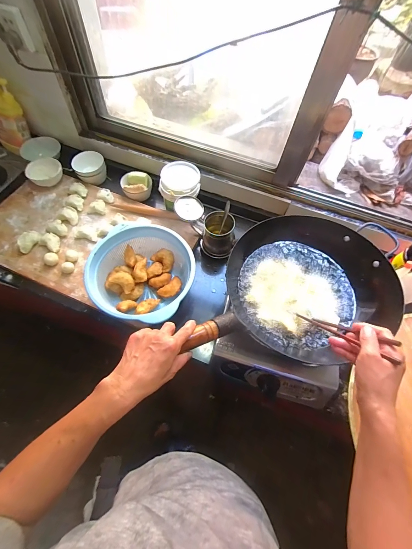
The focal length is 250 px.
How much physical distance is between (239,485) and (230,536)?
0.163 meters

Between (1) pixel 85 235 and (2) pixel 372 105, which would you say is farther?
(2) pixel 372 105

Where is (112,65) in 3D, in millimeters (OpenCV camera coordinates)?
(-304, -684, 816)

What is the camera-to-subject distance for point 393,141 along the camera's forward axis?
824mm

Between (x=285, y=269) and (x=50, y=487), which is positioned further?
(x=285, y=269)

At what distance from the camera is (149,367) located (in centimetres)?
34.4

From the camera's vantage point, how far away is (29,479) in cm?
29.4

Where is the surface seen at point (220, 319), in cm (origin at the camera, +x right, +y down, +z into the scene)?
(2.6, 8.3, 45.9)

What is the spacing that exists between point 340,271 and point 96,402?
0.589 m

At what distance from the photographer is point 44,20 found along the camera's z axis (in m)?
0.678

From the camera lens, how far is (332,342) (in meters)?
0.437

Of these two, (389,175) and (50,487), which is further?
(389,175)

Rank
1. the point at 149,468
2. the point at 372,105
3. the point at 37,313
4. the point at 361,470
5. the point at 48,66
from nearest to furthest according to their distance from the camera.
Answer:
the point at 361,470 → the point at 149,468 → the point at 48,66 → the point at 372,105 → the point at 37,313

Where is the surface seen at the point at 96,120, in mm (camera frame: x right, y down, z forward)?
(-388, -550, 889)

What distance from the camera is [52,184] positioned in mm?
910

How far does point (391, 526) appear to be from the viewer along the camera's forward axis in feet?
0.919

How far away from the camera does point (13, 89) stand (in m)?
0.883

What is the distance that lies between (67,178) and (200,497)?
1.037 metres

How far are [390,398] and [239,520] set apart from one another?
25.2 centimetres

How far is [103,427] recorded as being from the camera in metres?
0.318

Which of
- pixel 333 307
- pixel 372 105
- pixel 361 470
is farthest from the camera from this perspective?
pixel 372 105

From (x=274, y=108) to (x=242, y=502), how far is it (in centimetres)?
109.1

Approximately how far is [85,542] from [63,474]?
87 millimetres
